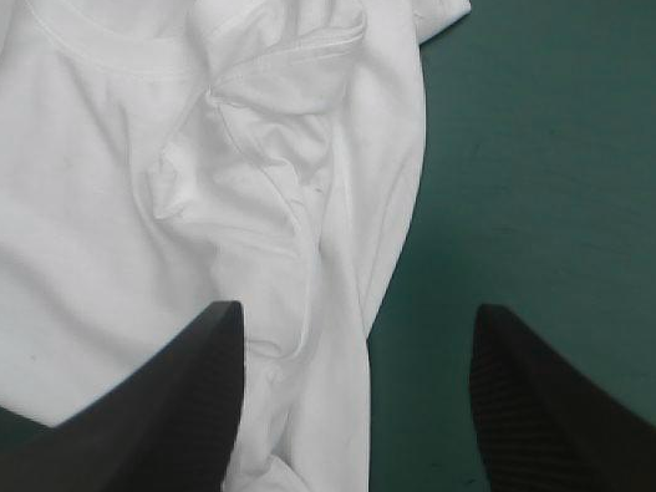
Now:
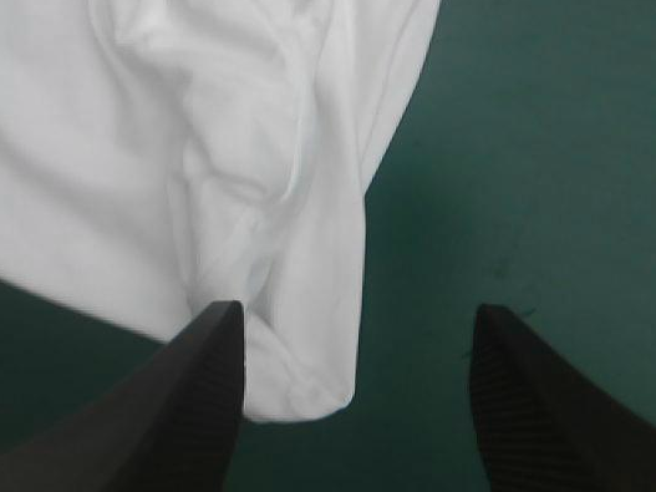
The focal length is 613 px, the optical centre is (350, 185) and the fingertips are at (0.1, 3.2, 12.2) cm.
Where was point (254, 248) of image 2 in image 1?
[273, 398]
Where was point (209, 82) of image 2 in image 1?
[232, 253]
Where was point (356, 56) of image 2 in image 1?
[354, 216]
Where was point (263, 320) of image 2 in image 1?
[284, 462]
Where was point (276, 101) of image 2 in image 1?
[288, 266]
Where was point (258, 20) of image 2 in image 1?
[271, 193]
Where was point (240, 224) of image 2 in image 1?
[261, 378]
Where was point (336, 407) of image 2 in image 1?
out of view
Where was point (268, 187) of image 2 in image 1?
[283, 346]
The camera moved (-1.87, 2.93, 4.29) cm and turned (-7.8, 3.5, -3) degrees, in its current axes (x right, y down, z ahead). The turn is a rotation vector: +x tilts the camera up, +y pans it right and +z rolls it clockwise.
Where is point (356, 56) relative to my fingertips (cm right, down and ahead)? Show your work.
In image 1: (354, 216)
Lens distortion: small
Without the rotation = (354, 216) rotated by (7.8, -3.5, 3) degrees = (317, 132)
Parallax in y = 132 - 56 = 76 px
Pixels from centre = 132 - 185 = -53 px
Depth = (focal length * move down - pixels from centre * move ahead) / parallax = (613 * 2.93 - (-53) * 4.29) / 76 = (1796.09 - (-227.37)) / 76 = 2023.46 / 76 = 26.6 cm
Right of the camera = (x - centre x) * depth / focal length = (356 - 350) * 26.6 / 613 = 0.3 cm
Down from the camera = (y - centre y) * depth / focal length = (56 - 185) * 26.6 / 613 = -5.6 cm
From the fingertips = (right, down, depth) - fingertips = (0.3, -5.6, 26.6) - (0.1, 3.2, 12.2) = (0.2, -8.8, 14.4) cm
Between the fingers? no
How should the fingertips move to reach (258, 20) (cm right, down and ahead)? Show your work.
In image 1: (271, 193)
Lens distortion: small
Without the rotation = (271, 193) rotated by (7.8, -3.5, 3) degrees = (234, 104)
Parallax in y = 104 - 20 = 84 px
Pixels from centre = 104 - 185 = -81 px
Depth = (focal length * move down - pixels from centre * move ahead) / parallax = (613 * 2.93 - (-81) * 4.29) / 84 = (1796.09 - (-347.49)) / 84 = 2143.58 / 84 = 25.5 cm
Right of the camera = (x - centre x) * depth / focal length = (258 - 350) * 25.5 / 613 = -3.8 cm
Down from the camera = (y - centre y) * depth / focal length = (20 - 185) * 25.5 / 613 = -6.9 cm
From the fingertips = (right, down, depth) - fingertips = (-3.8, -6.9, 25.5) - (0.1, 3.2, 12.2) = (-3.9, -10.1, 13.3) cm
Between the fingers? no
